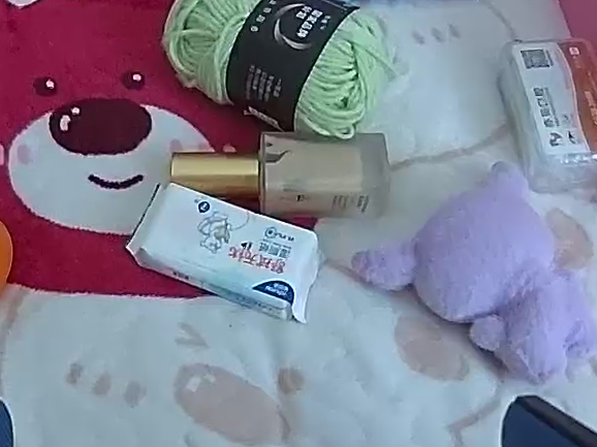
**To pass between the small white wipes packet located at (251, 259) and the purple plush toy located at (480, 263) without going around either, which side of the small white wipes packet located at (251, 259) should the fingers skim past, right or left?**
Right.

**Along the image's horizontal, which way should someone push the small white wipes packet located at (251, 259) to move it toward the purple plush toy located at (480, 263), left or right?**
Right.

